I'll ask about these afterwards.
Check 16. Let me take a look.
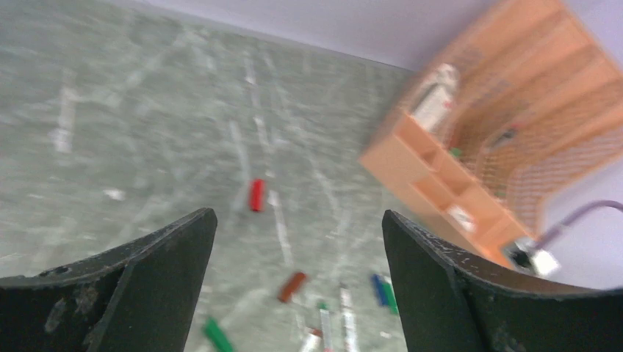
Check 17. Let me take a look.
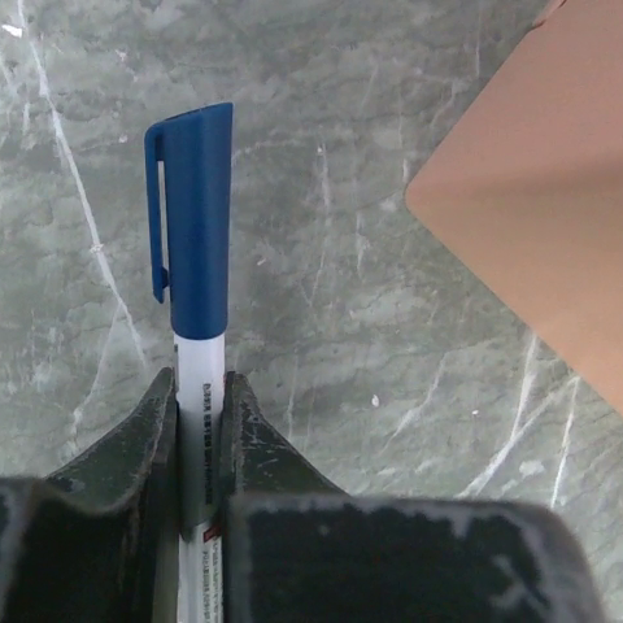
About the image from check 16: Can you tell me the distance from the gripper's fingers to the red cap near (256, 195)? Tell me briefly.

About 25.4 centimetres straight-line.

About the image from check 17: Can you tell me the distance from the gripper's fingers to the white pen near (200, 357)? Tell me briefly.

About 4.1 centimetres from the white pen near (200, 357).

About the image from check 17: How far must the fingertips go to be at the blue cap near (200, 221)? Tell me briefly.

About 6.2 centimetres from the blue cap near (200, 221).

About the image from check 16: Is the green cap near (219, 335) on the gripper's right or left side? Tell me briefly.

Left, as far as I can tell.

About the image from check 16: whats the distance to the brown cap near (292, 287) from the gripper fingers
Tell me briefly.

24.7 centimetres, roughly.

